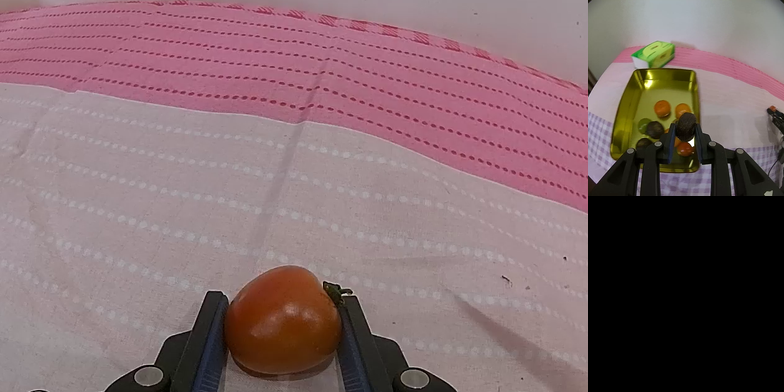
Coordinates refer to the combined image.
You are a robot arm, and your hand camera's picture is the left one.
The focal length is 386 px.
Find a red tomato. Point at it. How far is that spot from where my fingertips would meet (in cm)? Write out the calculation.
Where the fingertips would meet: pixel (282, 311), depth ≈ 12.9 cm
Red tomato: pixel (281, 329), depth ≈ 10.2 cm
Ahead = object depth - fingertip depth = 10.2 - 12.9 = -2.7 cm
Right of the fingertips ≈ 0.0 cm
Down from the fingertips ≈ -0.2 cm
Total distance = √(ahead² + right² + down²) = √((-2.7)² + 0.0² + (-0.2)²) = 2.7 cm
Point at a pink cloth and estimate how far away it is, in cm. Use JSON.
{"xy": [92, 220], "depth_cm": 15.0}
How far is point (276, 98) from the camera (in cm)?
20.8
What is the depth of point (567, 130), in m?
0.21
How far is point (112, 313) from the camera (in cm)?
12.5
